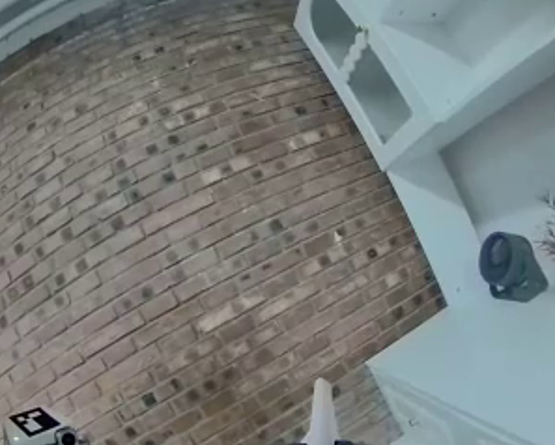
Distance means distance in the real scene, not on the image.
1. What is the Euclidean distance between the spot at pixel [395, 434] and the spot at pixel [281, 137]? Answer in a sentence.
As the crow flies, the spot at pixel [395, 434] to the spot at pixel [281, 137] is 47.2 in.
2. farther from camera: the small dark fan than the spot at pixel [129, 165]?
No
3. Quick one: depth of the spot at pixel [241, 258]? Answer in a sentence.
The spot at pixel [241, 258] lies at roughly 36.1 in from the camera.
